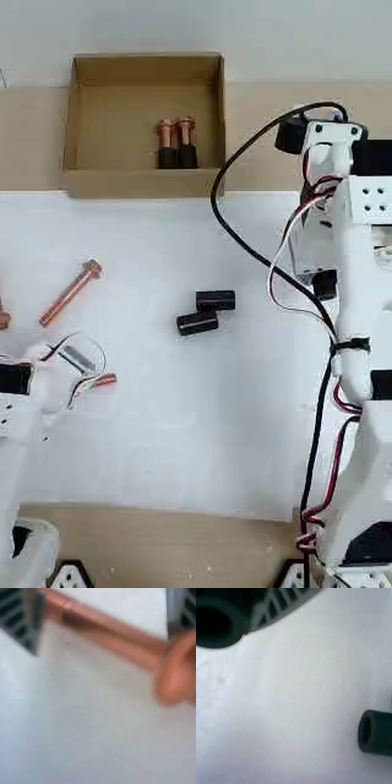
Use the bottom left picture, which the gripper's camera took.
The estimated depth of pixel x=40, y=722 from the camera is 0.15 metres.
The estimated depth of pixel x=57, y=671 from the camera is 0.14 metres.
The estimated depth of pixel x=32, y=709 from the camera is 0.15 metres.
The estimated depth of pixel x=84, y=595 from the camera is 0.13 metres.
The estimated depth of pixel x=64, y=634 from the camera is 0.14 metres.
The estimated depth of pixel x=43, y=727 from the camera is 0.16 metres.
